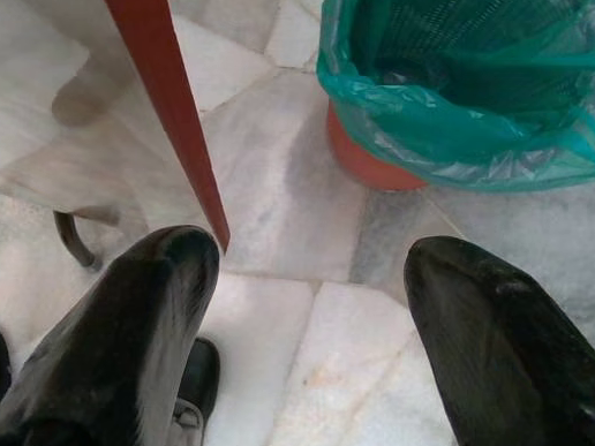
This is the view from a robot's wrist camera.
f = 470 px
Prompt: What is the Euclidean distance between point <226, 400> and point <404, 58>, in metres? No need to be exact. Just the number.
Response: 0.53

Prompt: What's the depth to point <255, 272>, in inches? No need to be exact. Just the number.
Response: 26

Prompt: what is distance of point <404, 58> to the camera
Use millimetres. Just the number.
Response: 644

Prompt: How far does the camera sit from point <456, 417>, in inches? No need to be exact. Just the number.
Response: 3

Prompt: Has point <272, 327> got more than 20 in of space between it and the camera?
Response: yes

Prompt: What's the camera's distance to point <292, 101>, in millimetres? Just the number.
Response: 690

